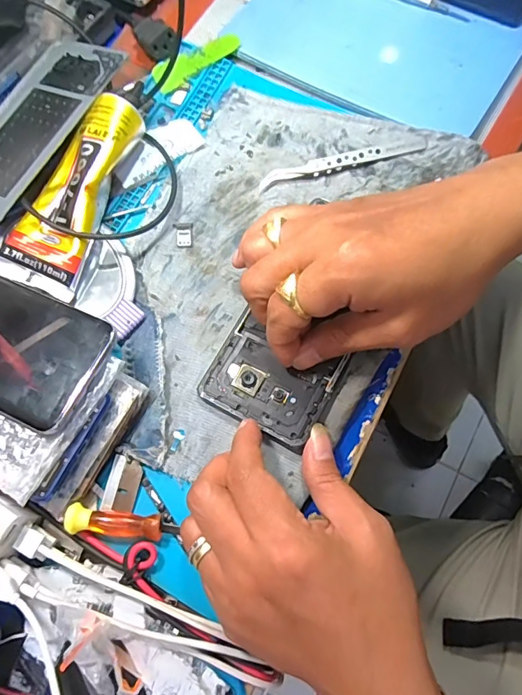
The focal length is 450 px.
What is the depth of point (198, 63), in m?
0.343
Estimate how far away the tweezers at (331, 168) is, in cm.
31.5
